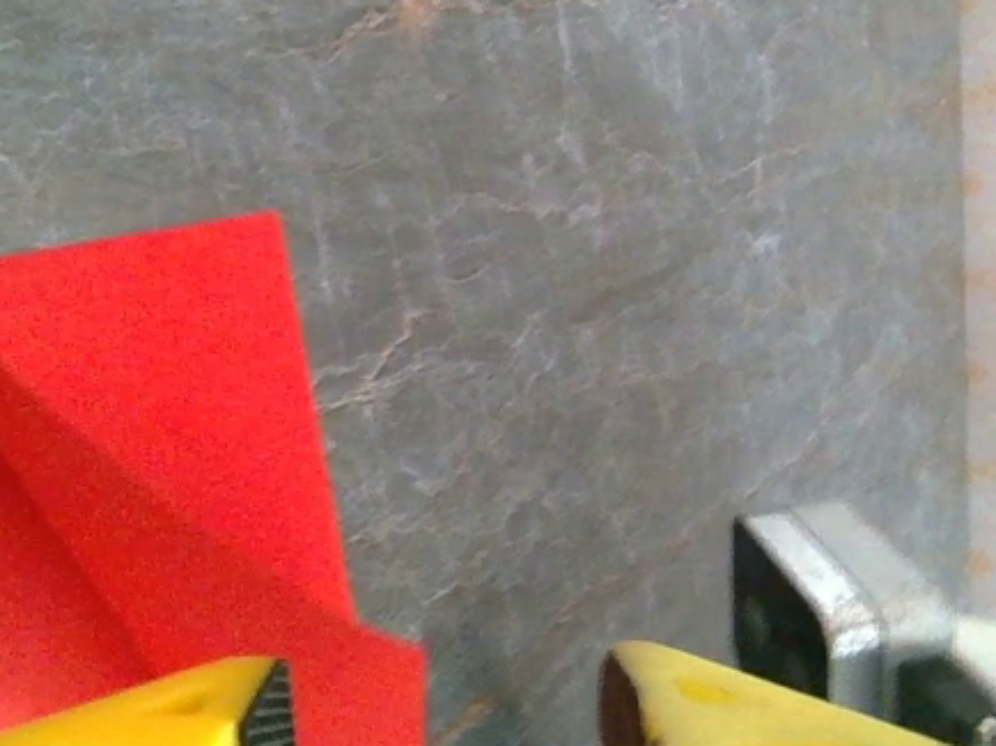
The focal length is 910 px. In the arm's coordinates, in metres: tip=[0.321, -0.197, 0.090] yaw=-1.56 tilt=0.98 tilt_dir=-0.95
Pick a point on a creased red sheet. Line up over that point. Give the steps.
Creased red sheet: pixel (14, 487)
Where the gripper would land: (73, 595)
Offset right in the image ≈ -0.010 m
Offset up in the image ≈ 0.018 m
Image right, in the arm's axes = (cos(yaw), sin(yaw)) = (cos(-1.56), sin(-1.56)) = (0.011, -1.000)
Image up, in the arm's axes = (-sin(yaw), cos(yaw)) = (1.000, 0.011)
Move = offset right × image right + offset up × image up = -0.010 × (0.011, -1.000) + 0.018 × (1.000, 0.011) = (0.018, 0.010) m
New position = tip + move = (0.321, -0.197) + (0.018, 0.010) = (0.339, -0.187) m
Length of the move = √(0.018² + 0.010²) = 0.021 m
Lined up to begin with (within 0.02 m)? 0.021 ≥ 0.02, so no
